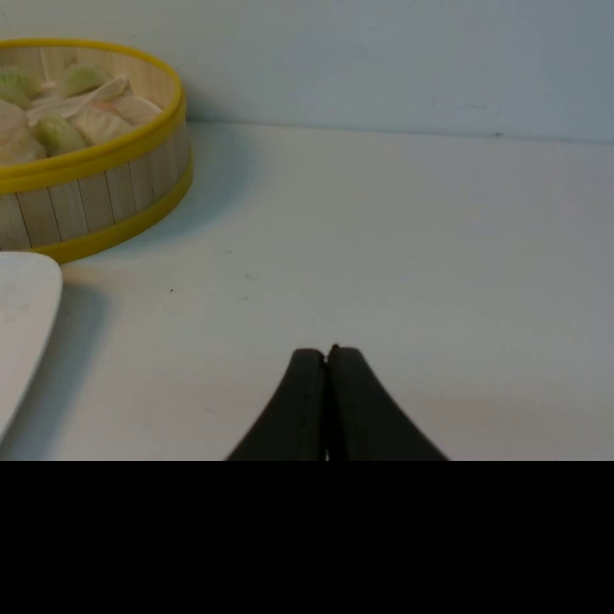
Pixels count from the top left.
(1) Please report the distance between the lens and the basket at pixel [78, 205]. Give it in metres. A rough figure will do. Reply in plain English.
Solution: The basket at pixel [78, 205] is at a depth of 0.38 meters.
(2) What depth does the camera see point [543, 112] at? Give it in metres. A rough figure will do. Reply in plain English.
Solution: From the lens, point [543, 112] is about 0.58 meters away.
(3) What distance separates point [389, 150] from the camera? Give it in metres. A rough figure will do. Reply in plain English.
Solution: The range from the camera to point [389, 150] is 0.55 meters.
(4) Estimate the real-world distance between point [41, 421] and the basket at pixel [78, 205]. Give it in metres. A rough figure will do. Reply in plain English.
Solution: From point [41, 421] to the basket at pixel [78, 205] it is 0.15 meters.
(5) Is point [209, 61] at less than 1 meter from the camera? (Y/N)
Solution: Y
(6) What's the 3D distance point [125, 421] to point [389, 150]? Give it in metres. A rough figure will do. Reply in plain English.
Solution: From point [125, 421] to point [389, 150] it is 0.36 meters.
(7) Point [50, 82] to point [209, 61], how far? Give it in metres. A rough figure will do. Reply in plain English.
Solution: The distance of point [50, 82] from point [209, 61] is about 0.15 meters.
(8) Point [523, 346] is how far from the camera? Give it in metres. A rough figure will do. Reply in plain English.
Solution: The depth at point [523, 346] is 0.34 meters.
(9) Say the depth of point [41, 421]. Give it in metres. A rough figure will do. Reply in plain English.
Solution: Looking through the camera, point [41, 421] is about 0.28 meters away.
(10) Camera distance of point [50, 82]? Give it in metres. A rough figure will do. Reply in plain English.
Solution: In camera coordinates, point [50, 82] has a depth of 0.57 meters.
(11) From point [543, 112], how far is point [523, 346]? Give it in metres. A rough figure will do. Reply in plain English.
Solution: The segment joining point [543, 112] and point [523, 346] has a length of 0.32 meters.
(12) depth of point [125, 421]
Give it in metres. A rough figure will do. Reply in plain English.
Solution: The distance from the camera to point [125, 421] is 0.29 meters.
